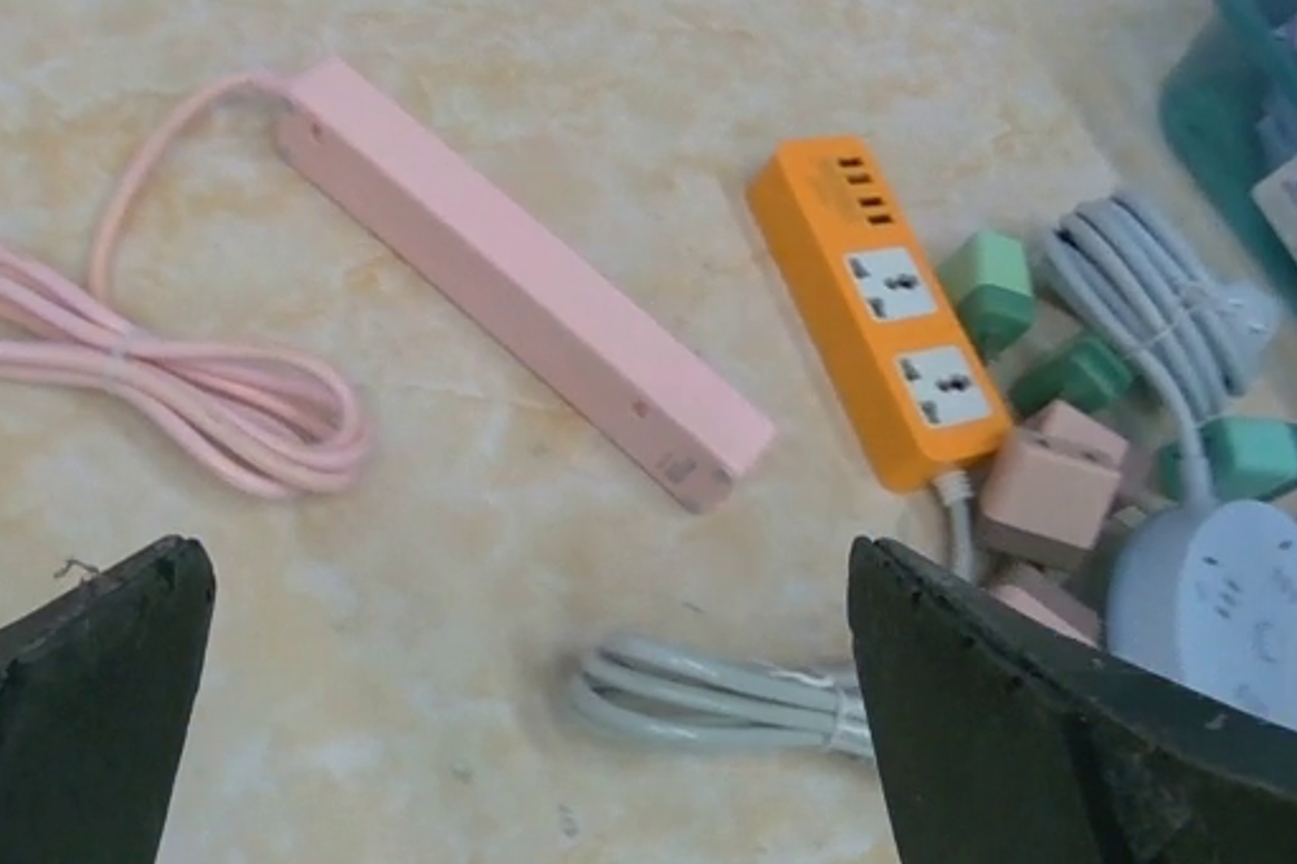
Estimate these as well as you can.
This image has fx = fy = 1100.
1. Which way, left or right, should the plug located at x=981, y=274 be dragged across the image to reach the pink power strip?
left
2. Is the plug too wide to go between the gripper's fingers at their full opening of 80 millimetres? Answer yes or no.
no
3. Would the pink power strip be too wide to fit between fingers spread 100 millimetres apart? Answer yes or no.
no
